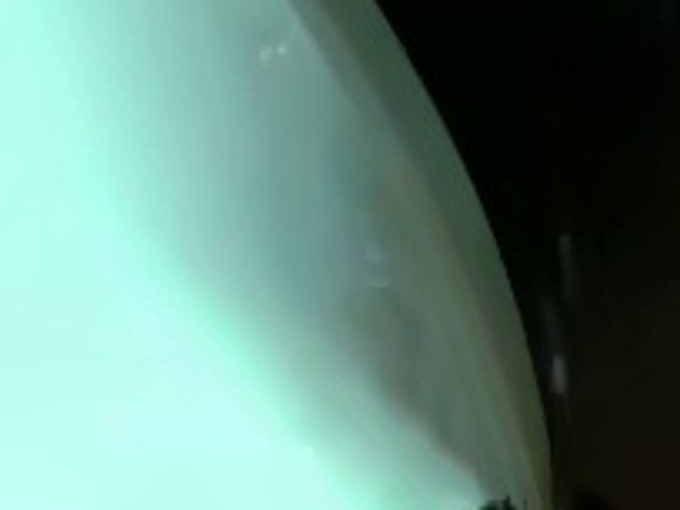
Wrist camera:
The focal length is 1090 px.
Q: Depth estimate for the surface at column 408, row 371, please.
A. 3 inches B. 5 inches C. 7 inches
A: B
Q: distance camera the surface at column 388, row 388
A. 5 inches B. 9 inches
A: A
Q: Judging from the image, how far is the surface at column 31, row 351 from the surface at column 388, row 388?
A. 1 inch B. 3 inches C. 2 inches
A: C
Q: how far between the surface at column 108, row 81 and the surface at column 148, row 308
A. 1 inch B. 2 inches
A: A
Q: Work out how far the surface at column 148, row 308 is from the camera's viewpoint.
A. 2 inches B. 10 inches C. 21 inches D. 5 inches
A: D
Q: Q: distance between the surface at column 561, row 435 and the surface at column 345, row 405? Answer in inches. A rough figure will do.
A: 2 inches.
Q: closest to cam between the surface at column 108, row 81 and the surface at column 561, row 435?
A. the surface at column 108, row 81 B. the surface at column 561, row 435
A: A
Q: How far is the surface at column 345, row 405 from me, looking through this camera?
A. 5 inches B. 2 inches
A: A
